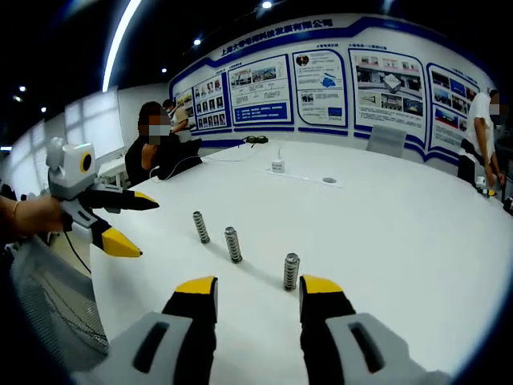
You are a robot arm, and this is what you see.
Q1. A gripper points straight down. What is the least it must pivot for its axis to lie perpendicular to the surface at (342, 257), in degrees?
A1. 0

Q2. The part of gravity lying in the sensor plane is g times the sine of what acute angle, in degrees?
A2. 64

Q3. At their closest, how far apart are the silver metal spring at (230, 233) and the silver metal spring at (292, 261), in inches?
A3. 2.9

